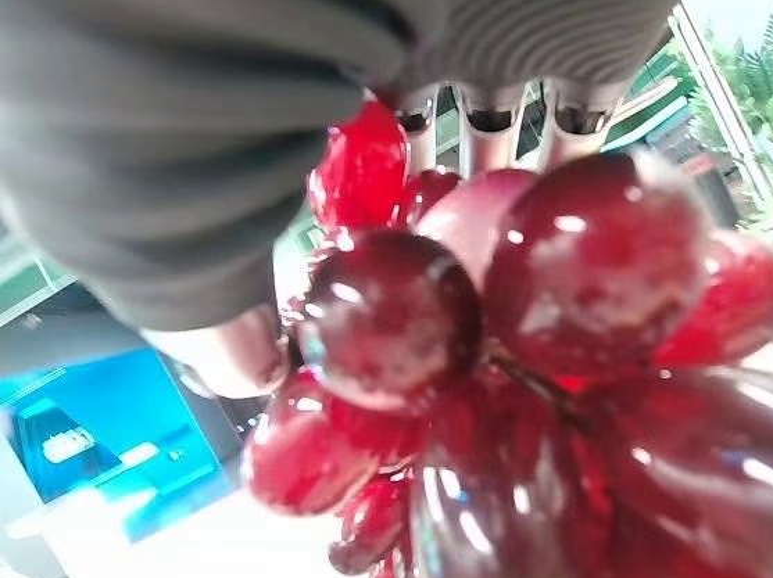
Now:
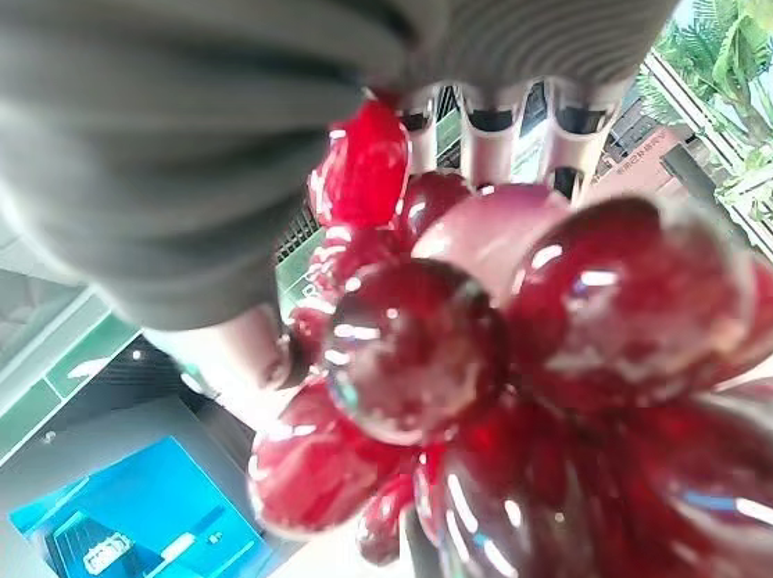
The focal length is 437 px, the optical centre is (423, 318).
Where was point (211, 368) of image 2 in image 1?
on the gripper
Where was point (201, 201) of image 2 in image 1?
on the gripper
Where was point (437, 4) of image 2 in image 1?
on the gripper
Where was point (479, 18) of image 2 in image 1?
on the gripper
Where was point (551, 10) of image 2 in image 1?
on the gripper
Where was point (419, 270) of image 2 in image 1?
moved
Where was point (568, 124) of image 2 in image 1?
on the gripper
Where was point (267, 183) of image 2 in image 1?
on the gripper
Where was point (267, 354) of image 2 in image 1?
on the gripper
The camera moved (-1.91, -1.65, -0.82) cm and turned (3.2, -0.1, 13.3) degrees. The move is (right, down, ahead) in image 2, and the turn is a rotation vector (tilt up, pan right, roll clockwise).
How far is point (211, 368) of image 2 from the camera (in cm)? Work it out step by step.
Same point in image 1: it moves with the camera, so can't triangulate
Depth: about 8.6 cm
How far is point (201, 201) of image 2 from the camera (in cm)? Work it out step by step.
Same point in image 1: it moves with the camera, so can't triangulate
Depth: about 5.6 cm
